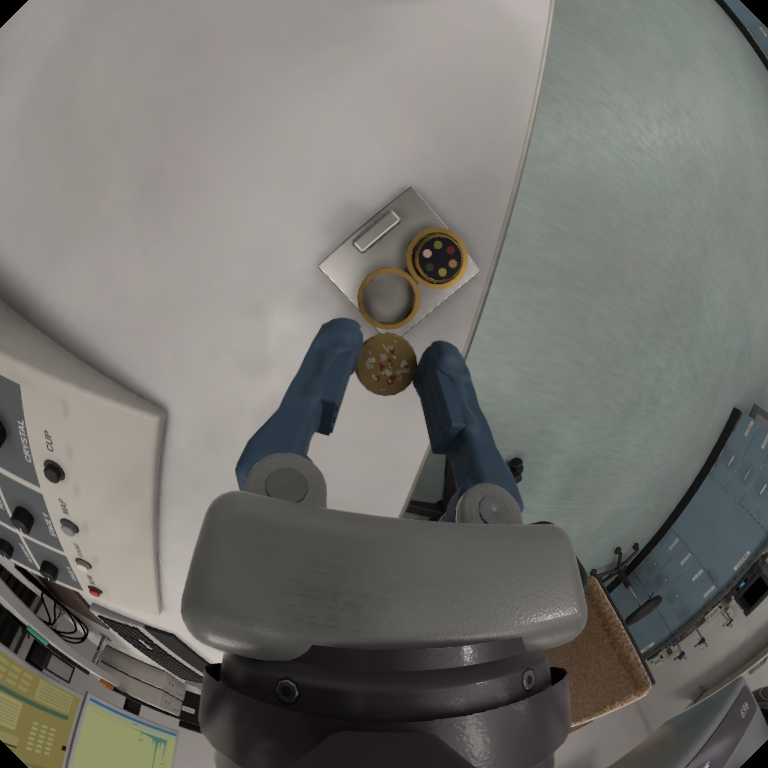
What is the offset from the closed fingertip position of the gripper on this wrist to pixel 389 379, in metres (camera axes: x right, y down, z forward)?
(0.000, 0.010, 0.000)

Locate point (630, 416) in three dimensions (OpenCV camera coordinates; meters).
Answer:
(1.157, 0.153, 1.161)

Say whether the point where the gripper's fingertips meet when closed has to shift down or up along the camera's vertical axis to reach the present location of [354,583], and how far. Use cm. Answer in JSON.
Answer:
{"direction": "down", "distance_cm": 4.0}

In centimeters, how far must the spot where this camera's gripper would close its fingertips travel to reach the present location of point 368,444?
9.9

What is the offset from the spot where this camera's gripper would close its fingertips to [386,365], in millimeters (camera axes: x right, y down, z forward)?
(-1, 4, 0)

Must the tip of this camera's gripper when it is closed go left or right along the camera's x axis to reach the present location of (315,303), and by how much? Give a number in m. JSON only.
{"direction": "left", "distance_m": 0.040}

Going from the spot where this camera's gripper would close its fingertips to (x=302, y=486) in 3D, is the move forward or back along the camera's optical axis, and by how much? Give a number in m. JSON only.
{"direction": "back", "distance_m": 0.059}

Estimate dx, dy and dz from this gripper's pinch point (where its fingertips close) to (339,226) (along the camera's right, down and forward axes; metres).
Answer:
(-0.026, -0.072, 0.029)

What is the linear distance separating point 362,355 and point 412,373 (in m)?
0.021

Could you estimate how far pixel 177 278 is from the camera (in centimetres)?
15.3

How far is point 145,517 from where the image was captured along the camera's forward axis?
0.692 ft

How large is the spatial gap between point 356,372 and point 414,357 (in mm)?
24

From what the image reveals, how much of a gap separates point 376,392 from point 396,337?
23 millimetres

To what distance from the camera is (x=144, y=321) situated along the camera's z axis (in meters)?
0.160

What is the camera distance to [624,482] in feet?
4.429

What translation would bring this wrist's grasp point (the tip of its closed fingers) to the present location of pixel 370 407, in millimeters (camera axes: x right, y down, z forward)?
(-11, 26, 73)

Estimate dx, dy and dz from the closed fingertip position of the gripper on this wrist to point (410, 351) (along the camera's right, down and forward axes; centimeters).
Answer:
(0.8, -0.1, 0.1)

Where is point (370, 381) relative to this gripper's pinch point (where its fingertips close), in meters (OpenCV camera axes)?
(-0.007, 0.011, 0.000)

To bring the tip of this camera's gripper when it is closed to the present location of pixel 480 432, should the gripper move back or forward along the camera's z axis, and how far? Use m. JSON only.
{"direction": "back", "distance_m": 0.029}

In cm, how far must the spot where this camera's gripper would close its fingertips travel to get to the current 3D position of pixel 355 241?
5.1
